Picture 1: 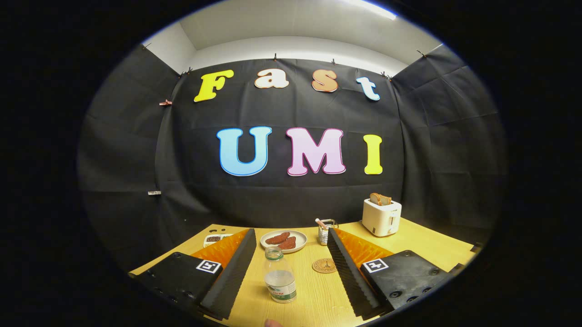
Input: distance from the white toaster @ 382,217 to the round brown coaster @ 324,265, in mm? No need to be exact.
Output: 340
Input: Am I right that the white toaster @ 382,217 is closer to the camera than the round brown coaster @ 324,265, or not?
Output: No.
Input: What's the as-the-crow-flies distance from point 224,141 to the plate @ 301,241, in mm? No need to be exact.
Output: 710
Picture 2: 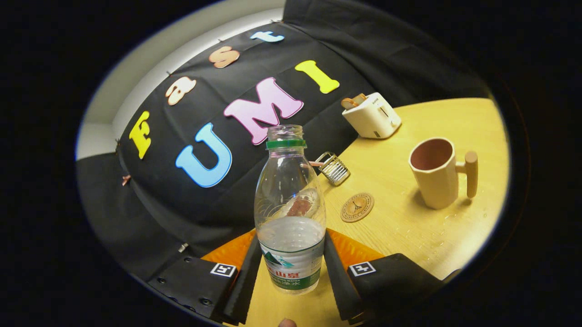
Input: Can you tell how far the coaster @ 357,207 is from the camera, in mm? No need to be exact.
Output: 311
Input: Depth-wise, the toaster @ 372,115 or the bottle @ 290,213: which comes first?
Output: bottle
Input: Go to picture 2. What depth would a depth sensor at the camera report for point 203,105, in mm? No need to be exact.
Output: 635
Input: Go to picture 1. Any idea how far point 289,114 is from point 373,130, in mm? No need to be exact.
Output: 593
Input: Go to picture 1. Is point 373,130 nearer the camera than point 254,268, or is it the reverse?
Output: point 254,268
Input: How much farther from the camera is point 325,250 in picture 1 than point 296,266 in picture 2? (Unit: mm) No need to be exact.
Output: 364
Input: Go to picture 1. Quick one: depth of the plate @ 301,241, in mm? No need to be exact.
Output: 544
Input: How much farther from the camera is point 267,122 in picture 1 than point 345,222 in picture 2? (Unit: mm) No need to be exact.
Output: 512
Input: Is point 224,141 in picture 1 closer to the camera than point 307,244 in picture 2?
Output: No.
